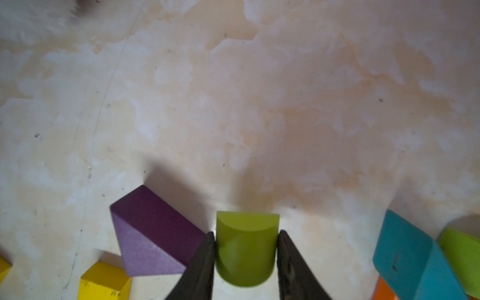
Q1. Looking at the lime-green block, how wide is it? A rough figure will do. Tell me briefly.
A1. The lime-green block is approximately 31 mm in width.

